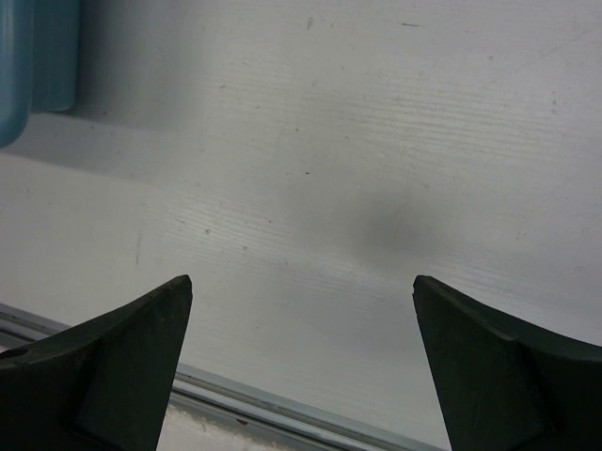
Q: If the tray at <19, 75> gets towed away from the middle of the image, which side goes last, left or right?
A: right
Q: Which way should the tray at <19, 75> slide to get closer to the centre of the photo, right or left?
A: right
